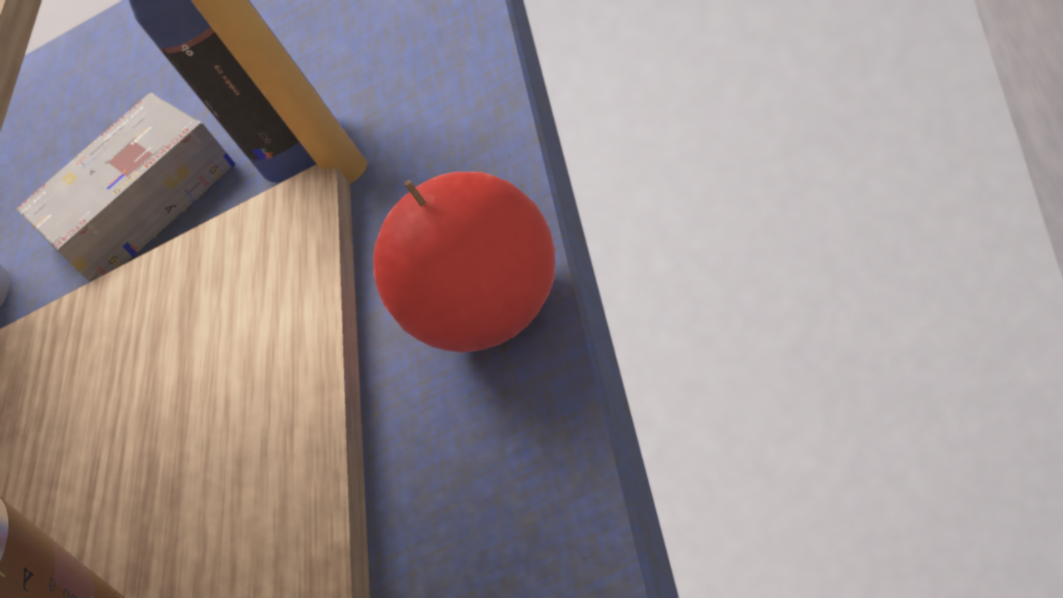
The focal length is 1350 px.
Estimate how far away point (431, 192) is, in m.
0.461
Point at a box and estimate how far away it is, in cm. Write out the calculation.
Location: (126, 187)
Edge pixels: (56, 249), (200, 123)
Apparent size = √((200 − 56)² + (249 − 123)²) = 191 px
Real size ≈ 9.0 cm
Distance = focal length × real size ÷ apparent size = 1350 × 9.0 ÷ 191 = 63.6 cm
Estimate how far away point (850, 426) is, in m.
1.552
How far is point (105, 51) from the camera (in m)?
0.858
